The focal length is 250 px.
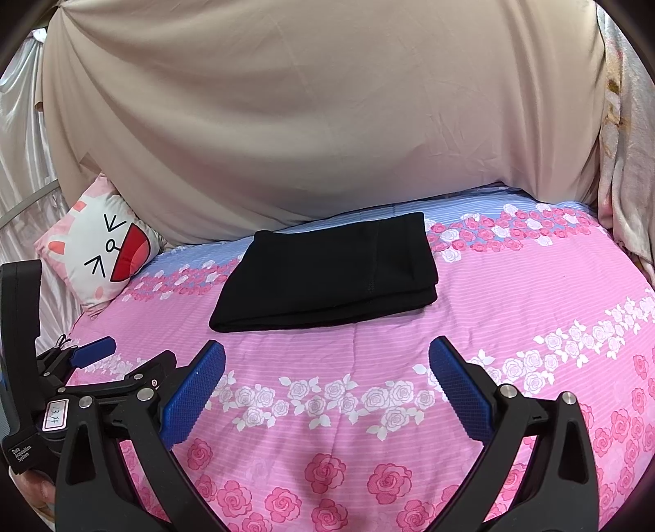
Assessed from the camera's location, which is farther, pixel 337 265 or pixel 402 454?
pixel 337 265

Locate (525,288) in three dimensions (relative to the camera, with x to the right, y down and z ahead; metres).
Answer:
(0.214, 0.023, 0.208)

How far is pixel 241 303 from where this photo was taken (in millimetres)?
319

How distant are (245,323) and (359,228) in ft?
0.760

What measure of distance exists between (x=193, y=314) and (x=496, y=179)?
60.9 cm

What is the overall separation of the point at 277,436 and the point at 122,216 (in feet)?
2.547

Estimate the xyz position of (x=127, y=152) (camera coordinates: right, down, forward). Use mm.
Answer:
(-500, -287, 433)

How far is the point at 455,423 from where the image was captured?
134 mm

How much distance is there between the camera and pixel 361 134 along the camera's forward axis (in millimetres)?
355

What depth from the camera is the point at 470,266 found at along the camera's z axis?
266 mm

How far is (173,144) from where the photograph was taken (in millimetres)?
400

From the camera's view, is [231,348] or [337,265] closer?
[231,348]

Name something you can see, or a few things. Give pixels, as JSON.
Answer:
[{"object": "small white sticker", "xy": [54, 418]}]

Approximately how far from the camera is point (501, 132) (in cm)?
30.9

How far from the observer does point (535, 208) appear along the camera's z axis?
0.319 meters

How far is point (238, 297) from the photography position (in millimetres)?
329

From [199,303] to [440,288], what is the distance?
14.65 inches

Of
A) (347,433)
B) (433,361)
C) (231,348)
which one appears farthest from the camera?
(231,348)
